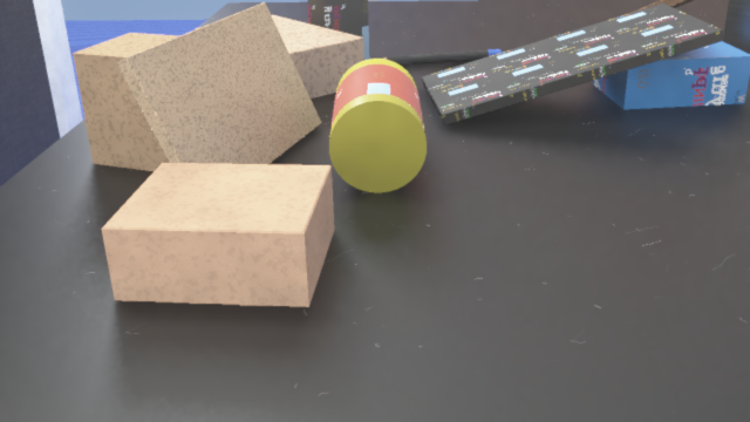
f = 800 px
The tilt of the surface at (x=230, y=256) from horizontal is 90°.
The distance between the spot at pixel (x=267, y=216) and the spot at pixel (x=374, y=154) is 124 millimetres.
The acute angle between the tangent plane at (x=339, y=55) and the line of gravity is 0°.
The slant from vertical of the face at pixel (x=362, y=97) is 74°.
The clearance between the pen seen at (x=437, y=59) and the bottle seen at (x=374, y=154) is 153 millimetres.
